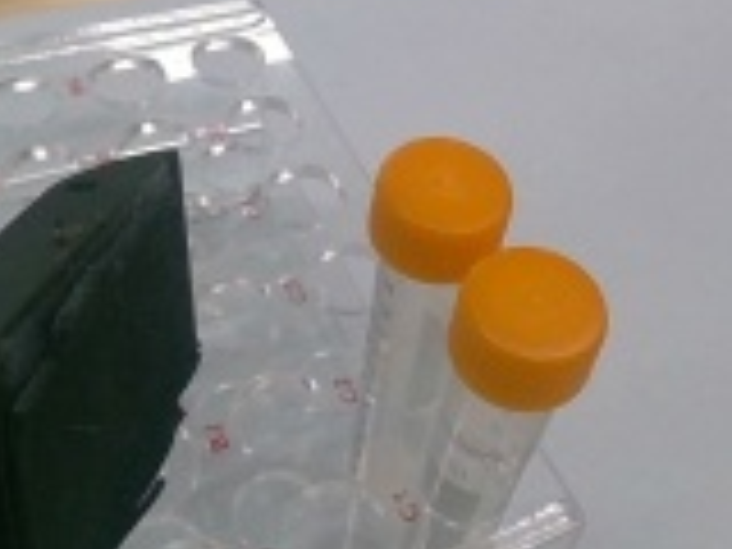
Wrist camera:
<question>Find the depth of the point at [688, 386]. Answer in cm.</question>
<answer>It's roughly 27.4 centimeters from the lens.</answer>
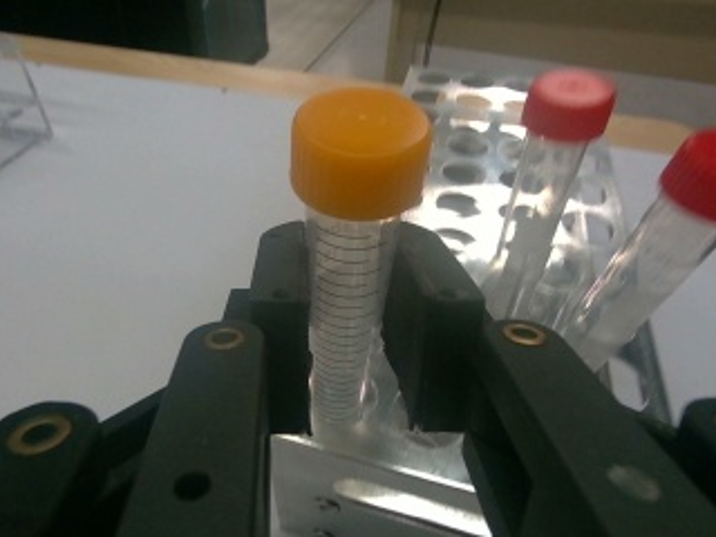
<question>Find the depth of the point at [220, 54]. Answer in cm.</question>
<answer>It's roughly 163.7 centimeters from the lens.</answer>
